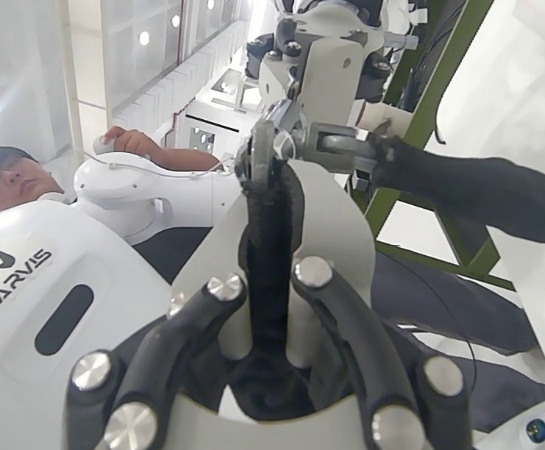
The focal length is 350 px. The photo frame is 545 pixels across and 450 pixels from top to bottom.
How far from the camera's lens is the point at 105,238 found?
39.5 cm

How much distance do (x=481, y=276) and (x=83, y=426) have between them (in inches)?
40.92

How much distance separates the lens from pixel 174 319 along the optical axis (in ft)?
0.254

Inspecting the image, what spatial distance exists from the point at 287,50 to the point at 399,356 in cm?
16.3

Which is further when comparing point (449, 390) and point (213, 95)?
point (213, 95)

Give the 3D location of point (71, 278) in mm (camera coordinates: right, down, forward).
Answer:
(-192, 51, 337)

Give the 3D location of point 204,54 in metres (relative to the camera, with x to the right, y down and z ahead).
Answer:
(-1.140, -2.873, 5.670)

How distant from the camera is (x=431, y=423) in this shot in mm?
64

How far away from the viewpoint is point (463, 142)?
49.1 cm

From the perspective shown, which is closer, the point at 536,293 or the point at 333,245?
the point at 333,245

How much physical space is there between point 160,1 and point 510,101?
5.816 m

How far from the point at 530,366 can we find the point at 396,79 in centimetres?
95.6

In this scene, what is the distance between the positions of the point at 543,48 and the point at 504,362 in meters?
1.053

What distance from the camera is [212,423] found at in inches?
2.39

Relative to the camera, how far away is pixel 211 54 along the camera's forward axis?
568.6 cm

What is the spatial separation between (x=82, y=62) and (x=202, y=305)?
15.563 feet

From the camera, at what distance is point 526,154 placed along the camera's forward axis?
0.361 meters

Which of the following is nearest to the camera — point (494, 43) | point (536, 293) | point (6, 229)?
point (536, 293)

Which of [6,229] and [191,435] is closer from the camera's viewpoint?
[191,435]

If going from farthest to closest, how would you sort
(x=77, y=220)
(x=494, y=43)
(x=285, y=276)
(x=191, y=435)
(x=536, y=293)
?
1. (x=494, y=43)
2. (x=77, y=220)
3. (x=536, y=293)
4. (x=285, y=276)
5. (x=191, y=435)

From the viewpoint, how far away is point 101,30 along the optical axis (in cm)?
364.8

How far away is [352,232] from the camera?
0.292ft

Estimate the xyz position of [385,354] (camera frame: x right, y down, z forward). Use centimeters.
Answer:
(2.2, 2.5, 6.9)
